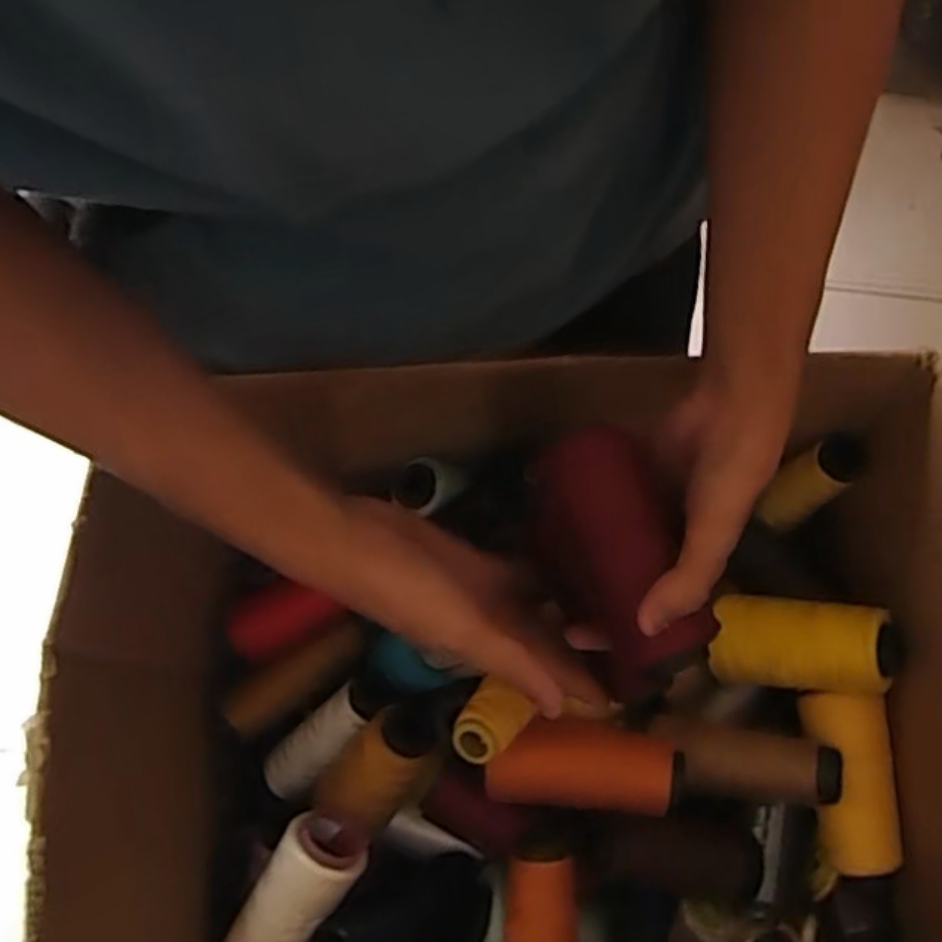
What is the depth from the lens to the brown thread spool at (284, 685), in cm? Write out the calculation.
Edges: (226, 721), (364, 634)
Real size across the line of sight ≈ 10.4 cm
Size in pixels = √((364 - 226)² + (721 - 634)²) = 163 px
Focal length ≈ 870 px
Depth = focal length × real size / size in pixels = 870 × 10.4 / 163 = 55.5 cm
